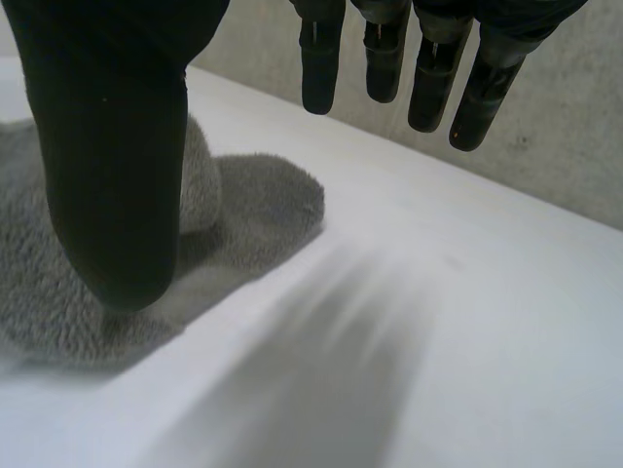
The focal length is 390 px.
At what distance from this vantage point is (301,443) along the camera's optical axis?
7.74 inches

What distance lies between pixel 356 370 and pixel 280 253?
0.405 feet

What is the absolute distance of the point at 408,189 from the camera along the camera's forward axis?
533 mm

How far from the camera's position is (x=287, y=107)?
74.4cm

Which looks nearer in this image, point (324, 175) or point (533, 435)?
point (533, 435)

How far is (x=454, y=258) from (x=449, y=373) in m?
0.159

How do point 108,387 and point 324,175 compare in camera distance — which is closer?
point 108,387

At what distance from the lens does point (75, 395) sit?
19.7cm

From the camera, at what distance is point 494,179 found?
0.638 metres

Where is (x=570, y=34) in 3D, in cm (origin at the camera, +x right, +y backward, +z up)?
(36.5, -52.8, 27.2)

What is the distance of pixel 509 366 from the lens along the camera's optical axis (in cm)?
27.3

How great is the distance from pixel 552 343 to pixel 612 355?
4.8 centimetres

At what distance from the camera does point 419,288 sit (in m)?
0.335

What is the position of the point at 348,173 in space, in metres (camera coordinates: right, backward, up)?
(0.056, -0.540, 0.081)

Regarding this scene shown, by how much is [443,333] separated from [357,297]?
7.0cm

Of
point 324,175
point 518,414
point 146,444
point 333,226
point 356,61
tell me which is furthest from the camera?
point 356,61

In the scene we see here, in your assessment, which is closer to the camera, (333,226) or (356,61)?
(333,226)

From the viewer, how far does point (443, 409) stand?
23.2 cm

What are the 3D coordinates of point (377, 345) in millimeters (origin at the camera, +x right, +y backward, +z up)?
(48, -268, -80)

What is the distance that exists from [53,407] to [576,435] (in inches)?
11.65

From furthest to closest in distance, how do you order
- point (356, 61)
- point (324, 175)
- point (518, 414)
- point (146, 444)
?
point (356, 61)
point (324, 175)
point (518, 414)
point (146, 444)

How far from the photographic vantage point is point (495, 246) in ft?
1.439

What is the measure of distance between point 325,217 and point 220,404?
23.7 cm
